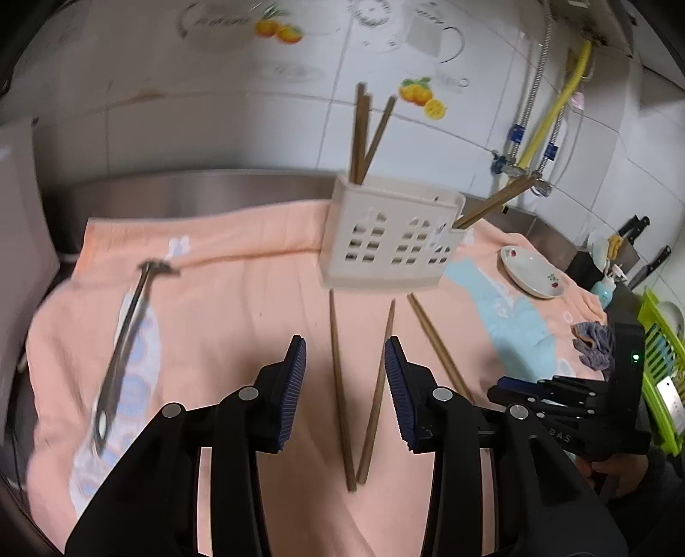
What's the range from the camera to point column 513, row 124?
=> 410 mm
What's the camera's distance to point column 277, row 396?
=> 78 mm
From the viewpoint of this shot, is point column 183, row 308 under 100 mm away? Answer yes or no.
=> no
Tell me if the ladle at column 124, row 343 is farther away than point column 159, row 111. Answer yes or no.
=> no
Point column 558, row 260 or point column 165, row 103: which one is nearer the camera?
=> point column 165, row 103
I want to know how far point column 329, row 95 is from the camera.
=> 302 mm
